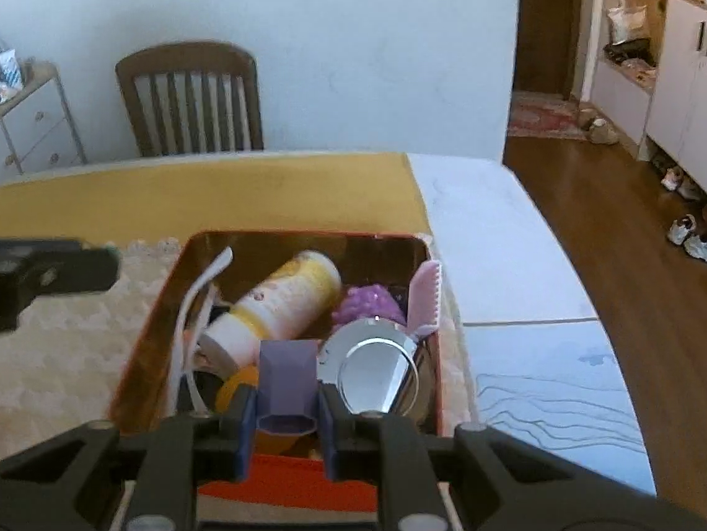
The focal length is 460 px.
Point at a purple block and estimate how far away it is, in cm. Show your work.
Position in the image: (286, 368)
Opposite edges: (286, 434), (288, 340)
Size in the image = √((288 - 286)² + (434 - 340)²) = 94 px
Physical size ≈ 3.0 cm
Depth = focal length · physical size / size in the image = 460 · 3.0 / 94 = 14.7 cm
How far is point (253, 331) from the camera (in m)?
0.295
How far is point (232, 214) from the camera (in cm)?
47.9
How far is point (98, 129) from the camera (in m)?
1.263
